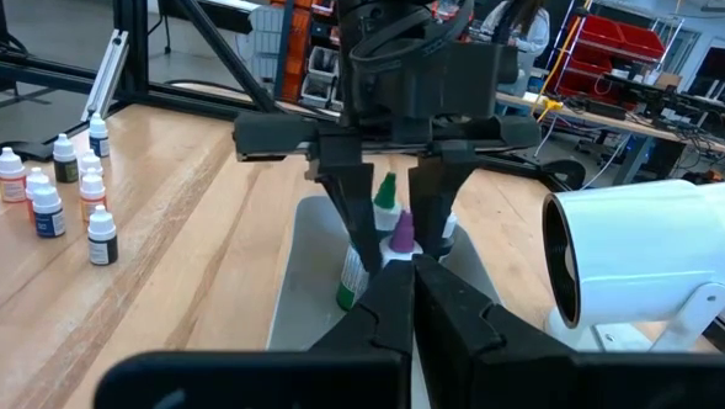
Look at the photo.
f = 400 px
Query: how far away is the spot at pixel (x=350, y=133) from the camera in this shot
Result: 22.1 centimetres.
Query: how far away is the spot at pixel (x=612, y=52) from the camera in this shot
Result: 346.2 centimetres.
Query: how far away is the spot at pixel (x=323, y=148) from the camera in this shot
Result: 21.7 centimetres.
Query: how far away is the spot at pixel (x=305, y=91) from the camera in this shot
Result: 232.0 centimetres.
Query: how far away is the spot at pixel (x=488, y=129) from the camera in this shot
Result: 24.7 centimetres.
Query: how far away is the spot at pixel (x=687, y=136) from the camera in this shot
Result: 259.3 centimetres.
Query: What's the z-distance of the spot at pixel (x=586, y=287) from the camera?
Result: 27.1 centimetres.
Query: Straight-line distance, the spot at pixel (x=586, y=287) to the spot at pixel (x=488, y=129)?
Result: 13.1 centimetres.
